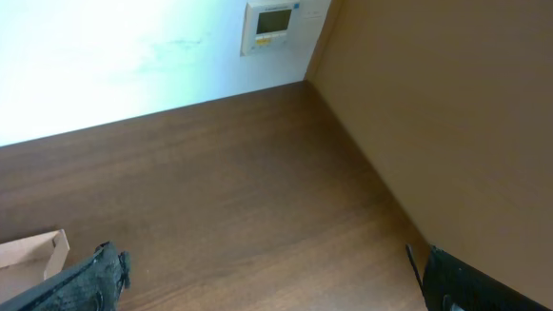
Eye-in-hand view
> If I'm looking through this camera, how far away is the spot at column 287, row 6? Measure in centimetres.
66.0
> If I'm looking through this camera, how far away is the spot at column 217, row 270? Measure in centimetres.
56.9
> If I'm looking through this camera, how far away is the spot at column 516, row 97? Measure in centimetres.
46.3
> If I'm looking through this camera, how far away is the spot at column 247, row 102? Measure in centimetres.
82.6
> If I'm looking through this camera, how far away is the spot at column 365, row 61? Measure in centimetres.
70.7
